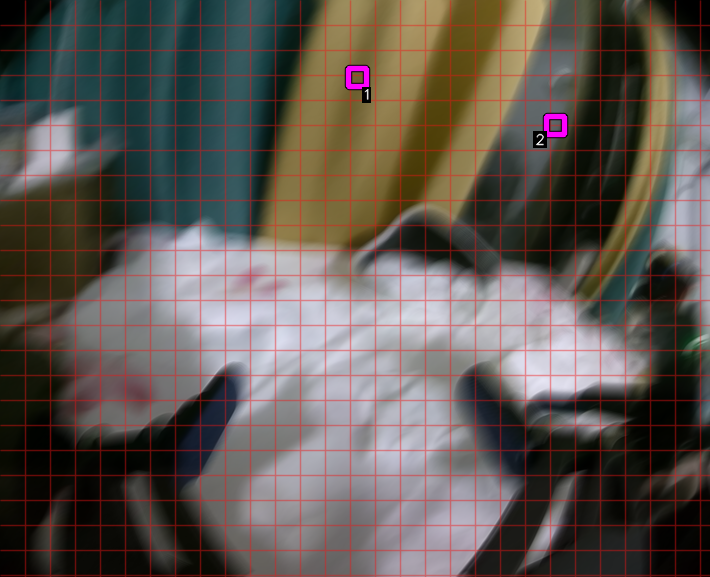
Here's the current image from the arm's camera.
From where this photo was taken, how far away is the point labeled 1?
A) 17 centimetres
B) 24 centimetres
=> B
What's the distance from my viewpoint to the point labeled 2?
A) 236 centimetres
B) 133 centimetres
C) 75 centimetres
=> C
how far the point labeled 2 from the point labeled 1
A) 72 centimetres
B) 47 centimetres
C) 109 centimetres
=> C
